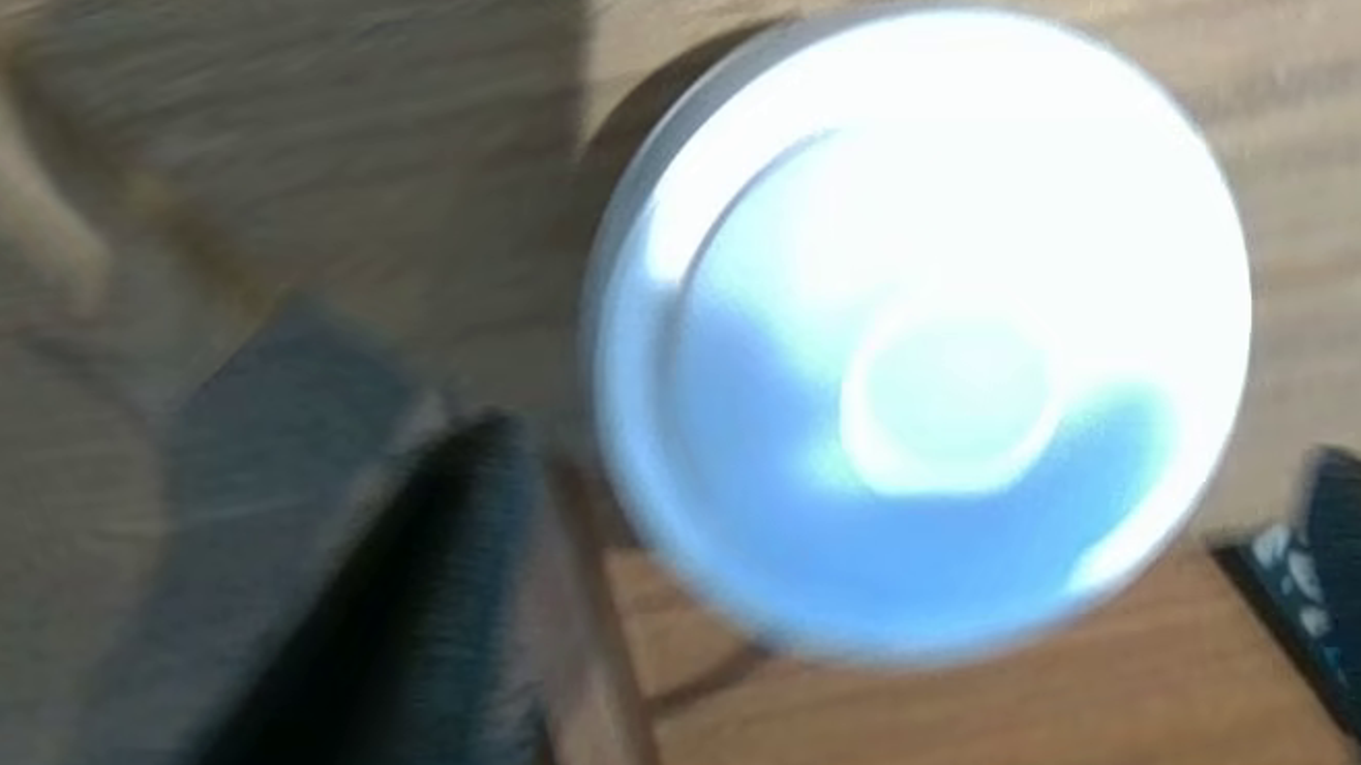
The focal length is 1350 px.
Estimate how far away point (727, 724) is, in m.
0.36
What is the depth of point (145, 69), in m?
0.18
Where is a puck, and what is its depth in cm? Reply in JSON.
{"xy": [917, 331], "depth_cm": 14.5}
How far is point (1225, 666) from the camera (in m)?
0.37
